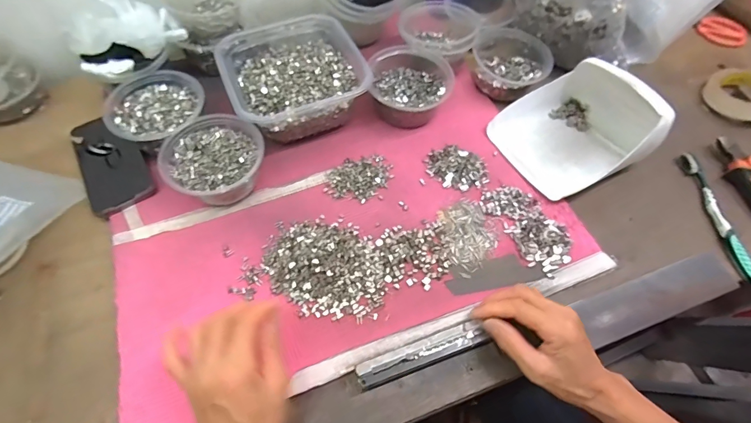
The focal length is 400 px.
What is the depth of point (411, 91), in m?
0.522
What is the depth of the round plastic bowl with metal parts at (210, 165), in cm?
47.9
